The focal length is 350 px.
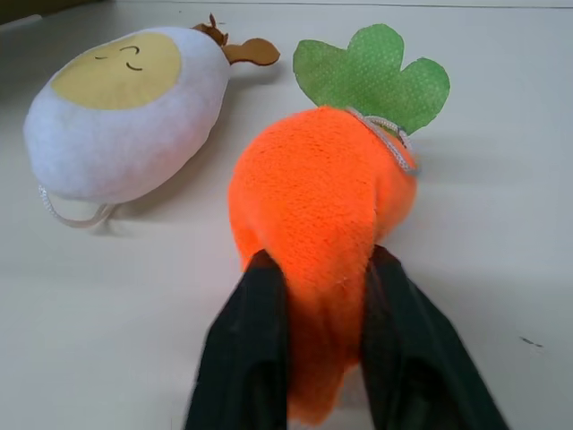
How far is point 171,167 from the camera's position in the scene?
0.469 ft

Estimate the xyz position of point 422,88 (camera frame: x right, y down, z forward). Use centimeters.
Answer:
(4.5, -4.1, 11.3)

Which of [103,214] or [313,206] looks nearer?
[313,206]

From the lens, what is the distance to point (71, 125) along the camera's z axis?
0.407ft

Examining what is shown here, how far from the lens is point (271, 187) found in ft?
0.281

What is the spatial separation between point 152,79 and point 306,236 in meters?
0.101

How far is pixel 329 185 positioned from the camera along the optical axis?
82 millimetres

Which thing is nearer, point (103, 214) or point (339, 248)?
point (339, 248)

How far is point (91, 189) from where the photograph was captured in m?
0.128

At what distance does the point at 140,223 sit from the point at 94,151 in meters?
0.039

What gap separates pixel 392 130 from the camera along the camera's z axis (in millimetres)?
109

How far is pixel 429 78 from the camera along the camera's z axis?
0.369ft

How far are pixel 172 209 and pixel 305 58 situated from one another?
3.29 inches

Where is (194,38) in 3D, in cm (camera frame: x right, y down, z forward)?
(-3.9, -8.0, 15.8)

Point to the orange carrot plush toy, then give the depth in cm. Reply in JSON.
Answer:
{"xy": [321, 205], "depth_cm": 8.0}

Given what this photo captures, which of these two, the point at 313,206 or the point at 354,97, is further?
the point at 354,97

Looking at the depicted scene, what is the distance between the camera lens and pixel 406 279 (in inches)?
2.85

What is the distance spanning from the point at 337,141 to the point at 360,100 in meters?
0.032
